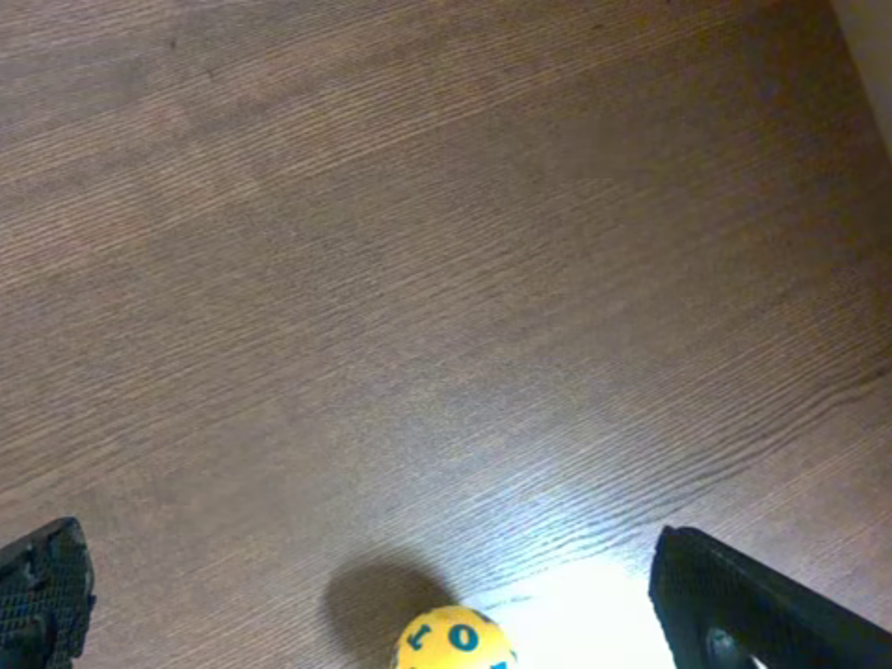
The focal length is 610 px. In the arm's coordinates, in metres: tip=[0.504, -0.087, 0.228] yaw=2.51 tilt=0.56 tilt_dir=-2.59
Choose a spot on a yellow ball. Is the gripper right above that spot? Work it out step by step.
Yellow ball: at (452, 640)
Spot straight below the gripper: (280, 433)
Offset right in the image ≈ 0.084 m
Offset up in the image ≈ -0.101 m
Image right, in the arm's axes = (cos(yaw), sin(yaw)) = (cos(2.51), sin(2.51)) = (-0.807, 0.590)
Image up, in the arm's axes = (-sin(yaw), cos(yaw)) = (-0.590, -0.807)
Move = offset right · image right + offset up · image up = 0.084 · (-0.807, 0.590) + (-0.101) · (-0.590, -0.807) = (-0.008, 0.131) m
Goal = tip + move = (0.504, -0.087) + (-0.008, 0.131) = (0.496, 0.044) m
Length of the move = √((-0.008)² + 0.131²) = 0.131 m
Lined up (within 0.02 m)? 0.131 ≥ 0.02, so no
